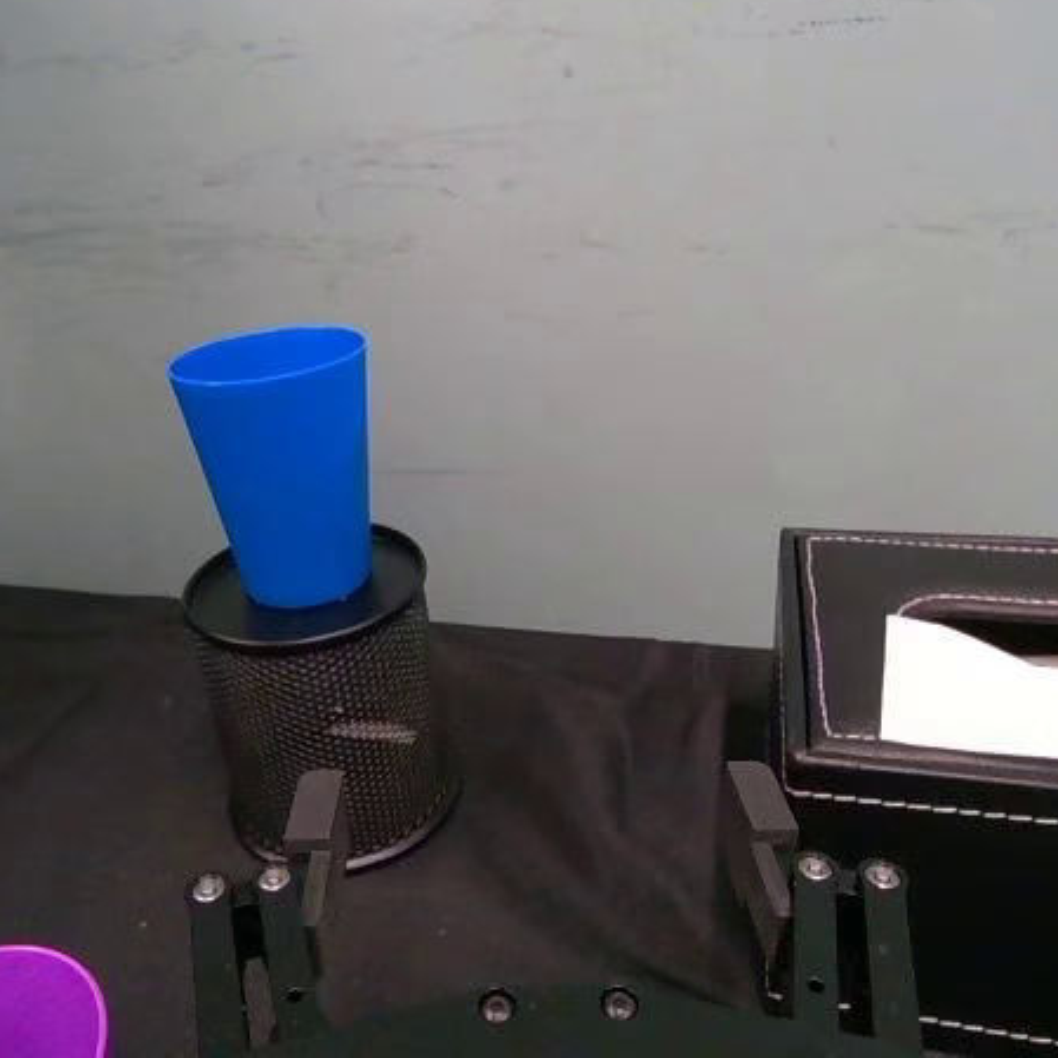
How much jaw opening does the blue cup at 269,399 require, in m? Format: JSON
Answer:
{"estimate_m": 0.050}
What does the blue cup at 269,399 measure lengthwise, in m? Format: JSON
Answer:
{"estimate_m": 0.094}
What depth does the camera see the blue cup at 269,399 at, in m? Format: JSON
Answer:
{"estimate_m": 0.267}
